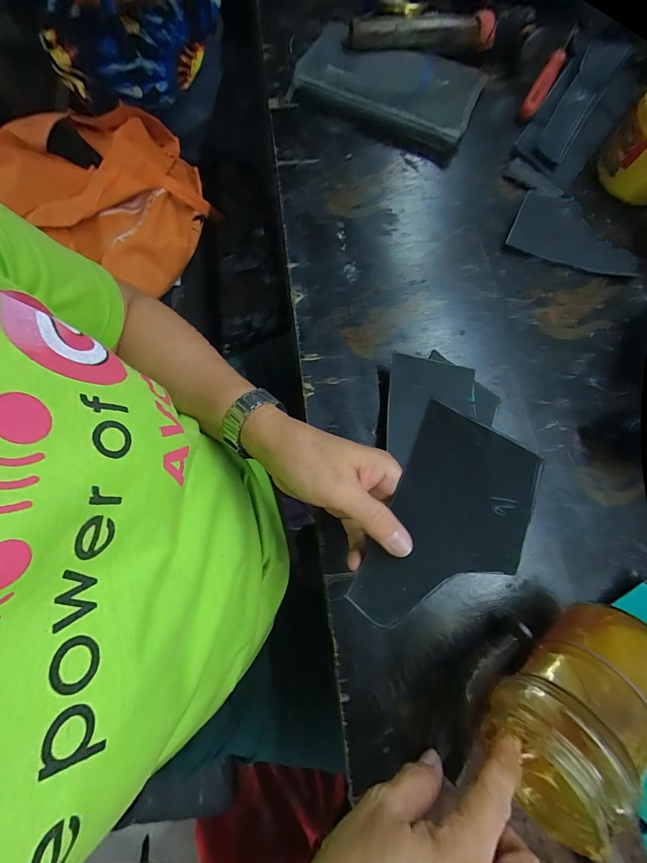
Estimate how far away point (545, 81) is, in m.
0.40
